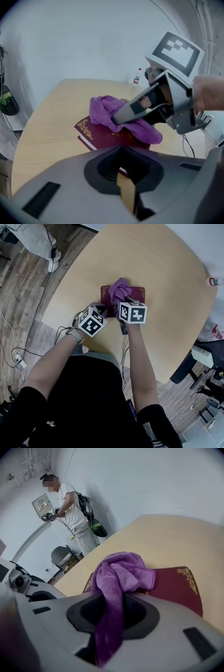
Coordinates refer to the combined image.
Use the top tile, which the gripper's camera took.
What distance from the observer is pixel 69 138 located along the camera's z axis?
150mm

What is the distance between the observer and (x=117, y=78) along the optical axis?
79.0 cm

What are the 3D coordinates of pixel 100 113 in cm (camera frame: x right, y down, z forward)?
(-2.4, 0.3, 13.4)

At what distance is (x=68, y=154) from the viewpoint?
119mm

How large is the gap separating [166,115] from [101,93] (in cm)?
37.1

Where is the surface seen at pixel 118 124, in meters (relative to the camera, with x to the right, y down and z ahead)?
(0.013, 0.025, 0.131)

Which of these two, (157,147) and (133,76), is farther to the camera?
(133,76)

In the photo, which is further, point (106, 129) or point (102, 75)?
point (102, 75)

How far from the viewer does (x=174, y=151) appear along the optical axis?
146 mm

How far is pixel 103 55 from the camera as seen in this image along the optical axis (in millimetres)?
572

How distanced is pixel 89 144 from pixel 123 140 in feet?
0.243

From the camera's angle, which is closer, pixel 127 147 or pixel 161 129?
pixel 127 147

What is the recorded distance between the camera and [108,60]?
0.624 meters

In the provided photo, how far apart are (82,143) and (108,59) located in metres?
0.805

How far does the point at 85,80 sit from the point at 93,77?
121 millimetres

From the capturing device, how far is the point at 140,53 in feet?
2.095

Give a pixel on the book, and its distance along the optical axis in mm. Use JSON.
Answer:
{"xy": [94, 135], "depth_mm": 121}

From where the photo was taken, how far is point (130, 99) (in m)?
0.416
